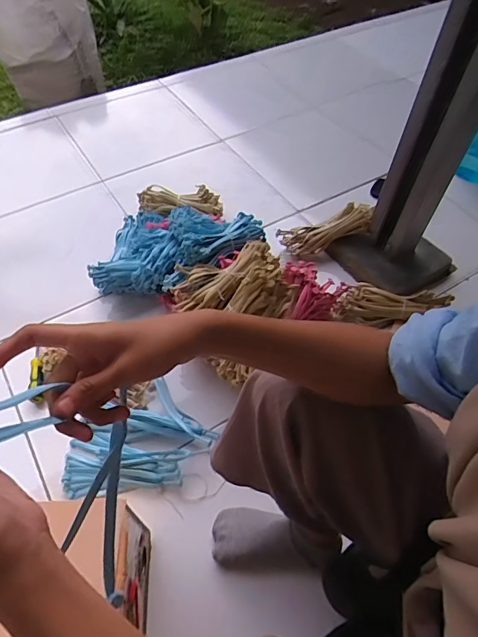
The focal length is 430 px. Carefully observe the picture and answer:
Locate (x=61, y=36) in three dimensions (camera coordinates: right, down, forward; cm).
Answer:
(-58.4, -92.6, 142.0)

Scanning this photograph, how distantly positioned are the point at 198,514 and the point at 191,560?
2.61 inches

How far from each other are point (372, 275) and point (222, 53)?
1723 mm

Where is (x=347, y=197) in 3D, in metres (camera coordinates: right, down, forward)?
(0.287, -0.320, 1.143)

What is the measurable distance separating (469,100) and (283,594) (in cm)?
81.3

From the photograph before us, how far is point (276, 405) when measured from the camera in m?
0.419

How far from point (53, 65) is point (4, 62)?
189mm

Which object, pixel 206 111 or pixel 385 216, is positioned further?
pixel 206 111

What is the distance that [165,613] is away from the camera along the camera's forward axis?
0.627 m

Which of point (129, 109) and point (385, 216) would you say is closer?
point (385, 216)

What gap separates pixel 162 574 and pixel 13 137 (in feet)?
4.176

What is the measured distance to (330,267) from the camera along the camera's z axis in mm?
1008

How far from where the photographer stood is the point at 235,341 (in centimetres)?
33.9

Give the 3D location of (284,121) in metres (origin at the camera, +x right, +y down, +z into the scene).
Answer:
(0.150, -0.646, 1.416)

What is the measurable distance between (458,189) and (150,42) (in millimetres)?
1470

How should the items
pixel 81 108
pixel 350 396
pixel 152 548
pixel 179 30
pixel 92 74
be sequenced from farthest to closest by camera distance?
1. pixel 179 30
2. pixel 92 74
3. pixel 81 108
4. pixel 152 548
5. pixel 350 396

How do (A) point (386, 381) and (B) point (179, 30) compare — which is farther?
(B) point (179, 30)

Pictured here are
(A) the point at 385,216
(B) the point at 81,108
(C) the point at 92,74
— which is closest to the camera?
(A) the point at 385,216

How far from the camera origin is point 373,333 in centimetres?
39.5

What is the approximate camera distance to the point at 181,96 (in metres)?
1.478

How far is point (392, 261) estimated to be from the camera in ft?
3.174

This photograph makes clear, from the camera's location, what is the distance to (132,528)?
2.007 ft

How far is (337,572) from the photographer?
630 mm
